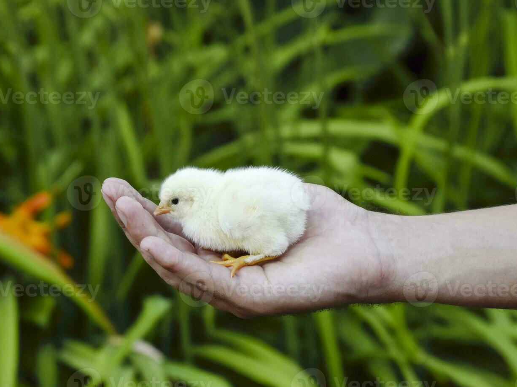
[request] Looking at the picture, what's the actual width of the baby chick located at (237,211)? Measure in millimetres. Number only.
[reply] 47
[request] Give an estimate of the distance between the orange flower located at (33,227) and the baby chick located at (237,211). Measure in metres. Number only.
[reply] 0.176
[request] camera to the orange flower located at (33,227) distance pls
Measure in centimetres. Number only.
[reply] 48.1
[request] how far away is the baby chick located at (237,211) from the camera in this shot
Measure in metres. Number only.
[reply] 0.351
